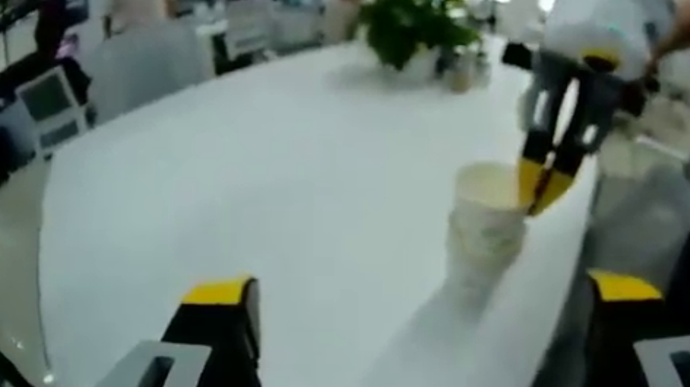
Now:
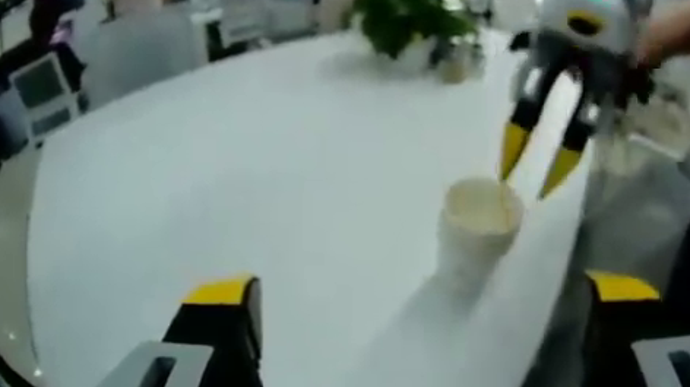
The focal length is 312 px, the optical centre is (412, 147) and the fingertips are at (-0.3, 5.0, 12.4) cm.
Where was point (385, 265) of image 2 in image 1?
[393, 276]
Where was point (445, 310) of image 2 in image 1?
[453, 319]
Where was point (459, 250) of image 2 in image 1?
[468, 260]
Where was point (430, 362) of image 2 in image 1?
[439, 370]
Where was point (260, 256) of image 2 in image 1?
[266, 265]
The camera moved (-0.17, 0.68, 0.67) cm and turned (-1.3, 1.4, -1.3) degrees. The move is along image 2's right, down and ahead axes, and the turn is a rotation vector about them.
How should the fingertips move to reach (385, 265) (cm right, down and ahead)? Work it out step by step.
Match in image 1: (393, 276)
Lens distortion: small
Without the rotation = (393, 276) rotated by (1.3, -1.4, 1.3) degrees = (383, 267)
Parallax in x = 383 − 385 = -2 px, too small to triangulate
Estimated depth ≈ 32.9 cm
Right of the camera ≈ -3.0 cm
Down from the camera ≈ 13.1 cm
Offset = (right, down, depth) − fingertips = (-3.0, 13.1, 32.9) − (-0.3, 5.0, 12.4) = (-2.7, 8.1, 20.5) cm
Between the fingers? no
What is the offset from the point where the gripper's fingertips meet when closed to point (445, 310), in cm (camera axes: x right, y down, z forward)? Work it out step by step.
Match in image 1: (453, 319)
Lens distortion: too large to triangulate
Estimated depth ≈ 28.3 cm
Right of the camera ≈ 3.3 cm
Down from the camera ≈ 16.4 cm
Offset = (right, down, depth) − fingertips = (3.3, 16.4, 28.3) − (-0.3, 5.0, 12.4) = (3.6, 11.4, 15.9) cm
Between the fingers? no
